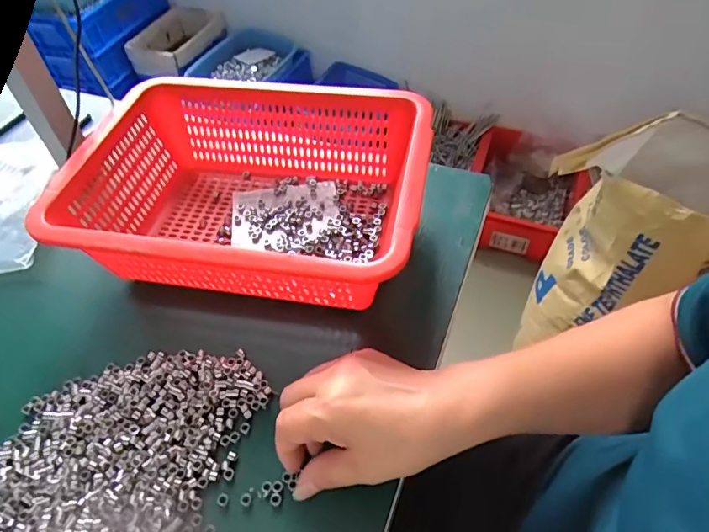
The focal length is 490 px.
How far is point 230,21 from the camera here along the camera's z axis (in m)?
1.854

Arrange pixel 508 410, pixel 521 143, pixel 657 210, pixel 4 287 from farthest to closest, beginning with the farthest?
pixel 521 143 > pixel 657 210 > pixel 4 287 > pixel 508 410

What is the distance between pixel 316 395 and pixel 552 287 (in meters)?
0.902

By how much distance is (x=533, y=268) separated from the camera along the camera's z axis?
1483 mm

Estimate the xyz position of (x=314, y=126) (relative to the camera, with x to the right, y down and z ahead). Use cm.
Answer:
(-4.1, -14.5, 51.2)

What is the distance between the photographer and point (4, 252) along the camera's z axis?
0.486m

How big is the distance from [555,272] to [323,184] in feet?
2.404

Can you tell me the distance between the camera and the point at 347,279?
334 millimetres

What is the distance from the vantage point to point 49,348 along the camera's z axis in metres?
0.432

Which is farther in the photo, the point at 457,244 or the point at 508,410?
the point at 457,244

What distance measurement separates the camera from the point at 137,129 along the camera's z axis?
501 millimetres

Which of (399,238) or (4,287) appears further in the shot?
(4,287)

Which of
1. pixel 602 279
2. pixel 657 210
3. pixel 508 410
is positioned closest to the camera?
pixel 508 410

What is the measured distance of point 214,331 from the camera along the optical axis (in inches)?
16.68

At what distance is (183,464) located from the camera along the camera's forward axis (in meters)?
0.350

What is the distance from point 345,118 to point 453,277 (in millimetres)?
192

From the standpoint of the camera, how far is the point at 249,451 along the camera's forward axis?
36.0 cm

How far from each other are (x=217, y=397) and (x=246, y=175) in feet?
0.857

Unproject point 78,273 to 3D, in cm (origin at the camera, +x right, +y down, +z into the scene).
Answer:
(-26.5, 0.8, 47.4)

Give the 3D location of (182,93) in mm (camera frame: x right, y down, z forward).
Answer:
(-181, -180, 517)

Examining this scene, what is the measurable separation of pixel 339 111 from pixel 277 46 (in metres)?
1.379

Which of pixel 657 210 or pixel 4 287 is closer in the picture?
pixel 4 287

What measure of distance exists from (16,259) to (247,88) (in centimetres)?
28.2
